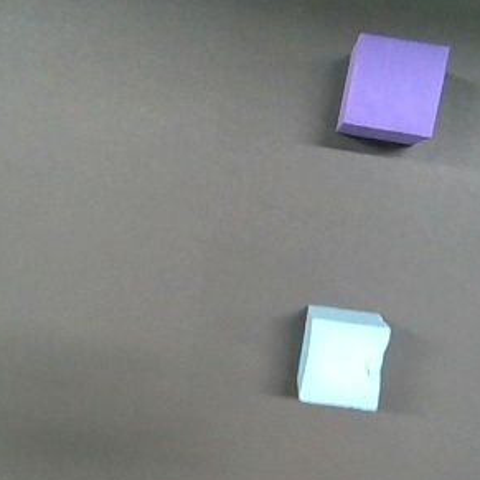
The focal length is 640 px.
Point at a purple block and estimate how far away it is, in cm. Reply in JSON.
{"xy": [391, 94], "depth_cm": 43.0}
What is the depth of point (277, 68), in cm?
48.6
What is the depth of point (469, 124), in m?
0.482
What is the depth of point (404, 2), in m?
0.471
